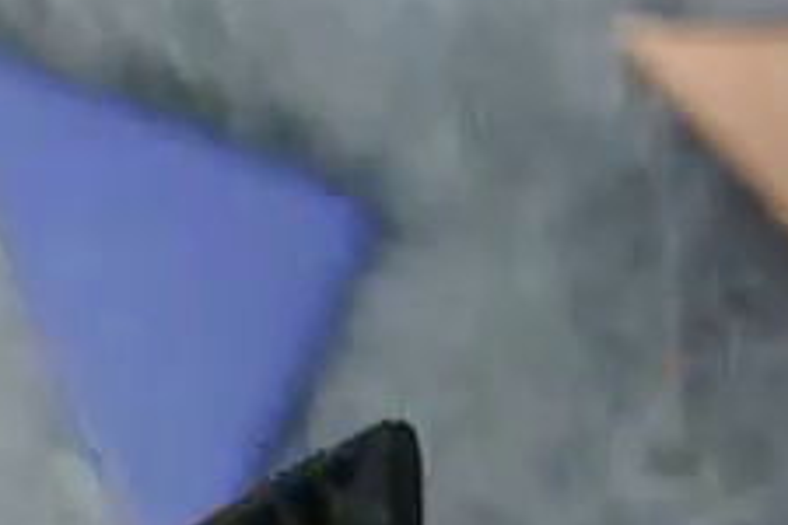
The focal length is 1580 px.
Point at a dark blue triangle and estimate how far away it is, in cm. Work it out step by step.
Pixel: (187, 267)
Opposite edges: (25, 301), (307, 176)
Size in the image = sqrt((307 - 25)^2 + (301 - 176)^2) = 308 px
True size ≈ 2.9 cm
Depth = focal length * true size / size in the image = 1580 * 2.9 / 308 = 14.9 cm
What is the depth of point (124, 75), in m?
0.160
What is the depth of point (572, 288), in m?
0.164
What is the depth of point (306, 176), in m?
0.153
